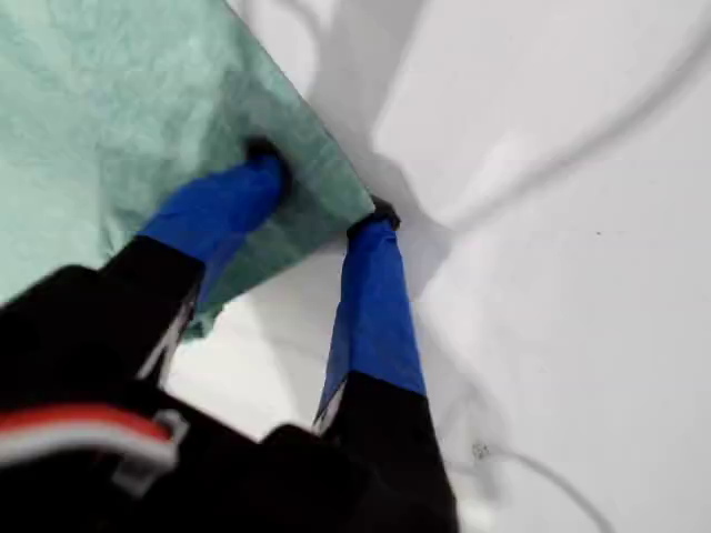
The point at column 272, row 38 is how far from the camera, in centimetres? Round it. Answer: Roughly 14 cm.
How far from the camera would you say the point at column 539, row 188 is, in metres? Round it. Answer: Roughly 0.14 m.
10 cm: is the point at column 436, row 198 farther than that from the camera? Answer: Yes.
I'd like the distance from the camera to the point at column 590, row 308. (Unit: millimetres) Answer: Roughly 154 mm.
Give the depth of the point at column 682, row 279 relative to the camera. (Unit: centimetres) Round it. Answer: Roughly 14 cm.
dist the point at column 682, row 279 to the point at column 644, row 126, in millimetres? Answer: Roughly 42 mm.
